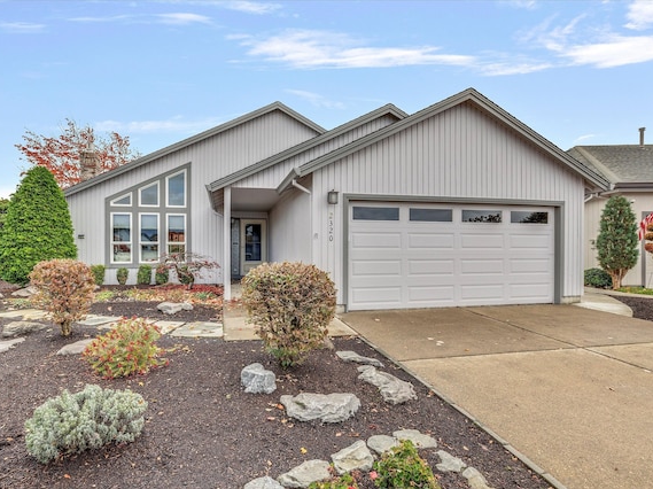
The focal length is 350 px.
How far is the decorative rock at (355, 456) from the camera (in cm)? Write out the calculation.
Opposite edges: (335, 470), (371, 451)
Actual span ~ 25.8 cm
Span in the image = sqrt((371 - 335)**2 + (470 - 451)**2) = 41 px
Distance = focal length * actual span / span in the image = 350 * 25.8 / 41 = 220.2 cm
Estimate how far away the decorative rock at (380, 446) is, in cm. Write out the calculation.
Opposite edges: (369, 448), (395, 437)
Actual span ~ 19.7 cm
Span in the image = sqrt((395 - 369)**2 + (448 - 437)**2) = 28 px
Distance = focal length * actual span / span in the image = 350 * 19.7 / 28 = 246.2 cm
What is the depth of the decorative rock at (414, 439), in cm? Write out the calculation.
Opposite edges: (396, 430), (437, 446)
Actual span ~ 31.8 cm
Span in the image = sqrt((437 - 396)**2 + (446 - 430)**2) = 44 px
Distance = focal length * actual span / span in the image = 350 * 31.8 / 44 = 253.0 cm
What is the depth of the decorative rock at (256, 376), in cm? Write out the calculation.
Opposite edges: (240, 378), (276, 378)
Actual span ~ 33.3 cm
Span in the image = 276 - 240 = 36 px
Distance = focal length * actual span / span in the image = 350 * 33.3 / 36 = 323.7 cm
